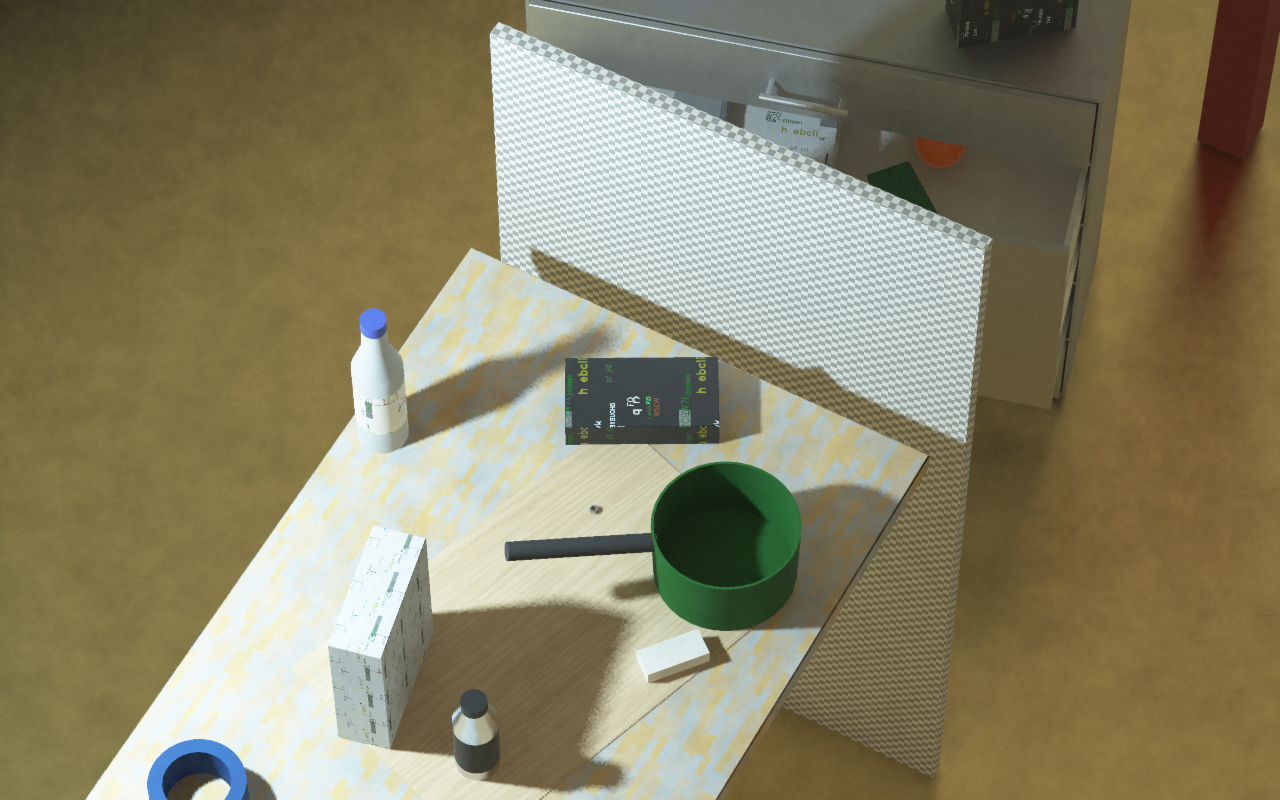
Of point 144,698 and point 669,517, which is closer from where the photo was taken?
point 669,517

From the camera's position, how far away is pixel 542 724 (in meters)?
5.282

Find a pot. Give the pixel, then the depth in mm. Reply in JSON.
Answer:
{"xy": [708, 545], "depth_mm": 5407}

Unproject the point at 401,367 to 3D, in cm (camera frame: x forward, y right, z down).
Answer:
(537.9, -27.1, -3.7)

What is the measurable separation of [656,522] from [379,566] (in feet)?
1.177

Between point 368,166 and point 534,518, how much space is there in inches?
58.55

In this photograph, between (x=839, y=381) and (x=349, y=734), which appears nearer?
(x=349, y=734)

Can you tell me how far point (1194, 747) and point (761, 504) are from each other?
111.5 centimetres

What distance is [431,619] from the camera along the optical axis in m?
5.321

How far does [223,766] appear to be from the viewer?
521.5 cm

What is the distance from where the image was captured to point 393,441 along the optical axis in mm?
5468

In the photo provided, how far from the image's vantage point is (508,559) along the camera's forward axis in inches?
207.34

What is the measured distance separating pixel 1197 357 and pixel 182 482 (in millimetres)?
1427

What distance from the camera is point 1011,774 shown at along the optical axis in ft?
20.543

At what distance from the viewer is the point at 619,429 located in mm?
5462

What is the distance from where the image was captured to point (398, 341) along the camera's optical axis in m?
6.648

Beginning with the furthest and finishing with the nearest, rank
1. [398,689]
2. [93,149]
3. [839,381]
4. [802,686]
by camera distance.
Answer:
[93,149]
[802,686]
[839,381]
[398,689]

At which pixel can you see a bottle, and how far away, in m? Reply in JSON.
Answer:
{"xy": [476, 736], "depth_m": 5.165}

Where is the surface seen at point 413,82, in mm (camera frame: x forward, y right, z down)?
(6900, -331, -463)
